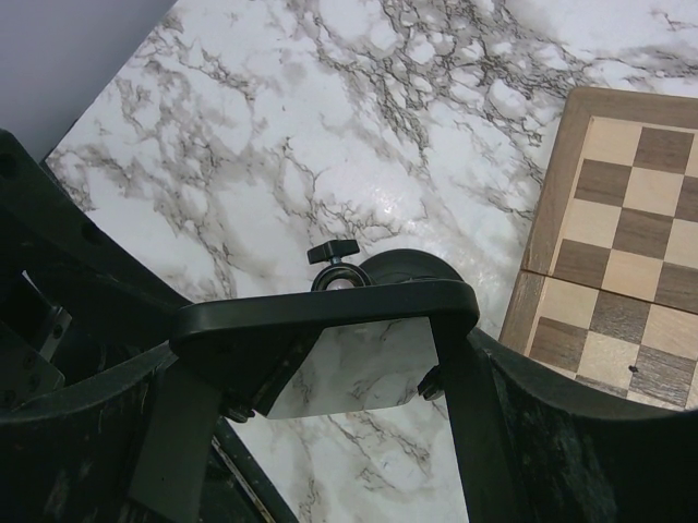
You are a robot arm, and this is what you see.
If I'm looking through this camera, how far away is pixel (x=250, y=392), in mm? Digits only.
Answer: 130
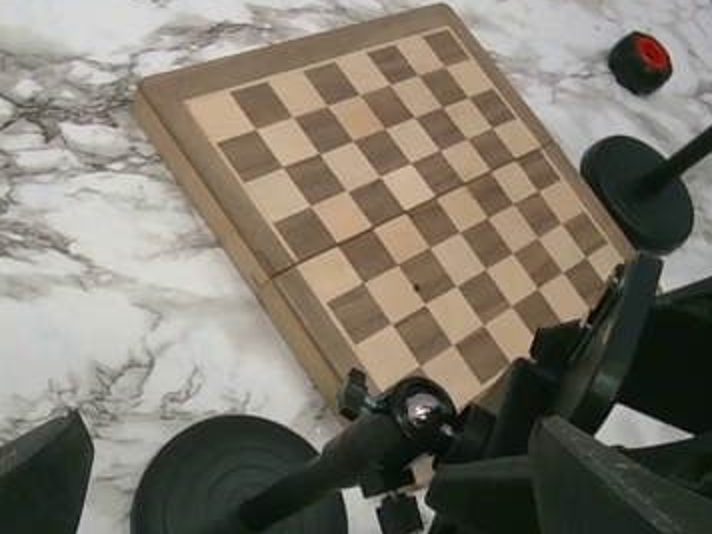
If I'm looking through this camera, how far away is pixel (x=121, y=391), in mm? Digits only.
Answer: 398
